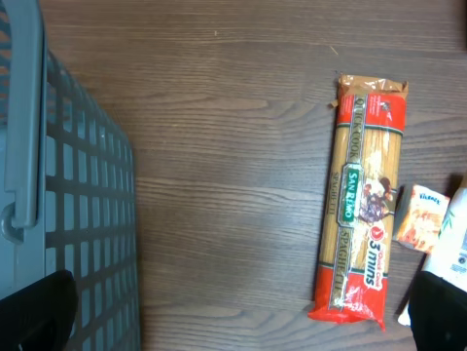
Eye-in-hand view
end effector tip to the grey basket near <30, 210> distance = 12.3 centimeters
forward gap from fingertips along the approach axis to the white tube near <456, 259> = 22.4 centimeters
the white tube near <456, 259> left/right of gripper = right
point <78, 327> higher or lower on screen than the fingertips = lower
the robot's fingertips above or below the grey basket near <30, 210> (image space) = below
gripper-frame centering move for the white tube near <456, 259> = 26.2 centimeters to the right and 18.3 centimeters down
